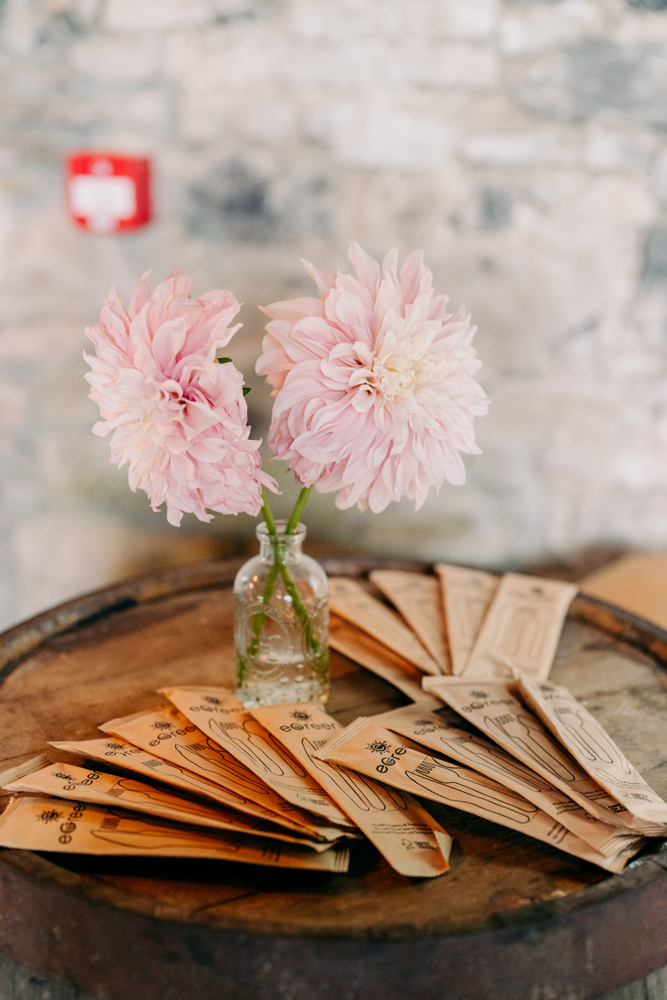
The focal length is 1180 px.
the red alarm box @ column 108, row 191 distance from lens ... 47.6 inches
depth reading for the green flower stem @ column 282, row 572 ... 33.1 inches
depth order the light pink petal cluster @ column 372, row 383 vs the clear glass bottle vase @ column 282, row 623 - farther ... the clear glass bottle vase
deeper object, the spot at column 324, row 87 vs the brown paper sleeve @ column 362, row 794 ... the spot at column 324, row 87
